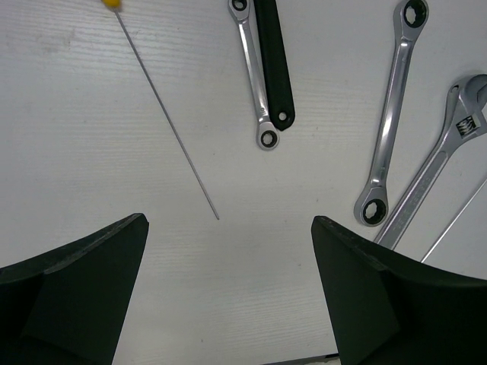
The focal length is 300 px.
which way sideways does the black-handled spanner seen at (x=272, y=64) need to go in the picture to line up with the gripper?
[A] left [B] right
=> A
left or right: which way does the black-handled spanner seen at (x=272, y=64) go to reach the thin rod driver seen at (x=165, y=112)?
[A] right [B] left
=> B
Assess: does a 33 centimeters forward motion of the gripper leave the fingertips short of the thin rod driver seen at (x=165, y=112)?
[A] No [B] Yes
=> A
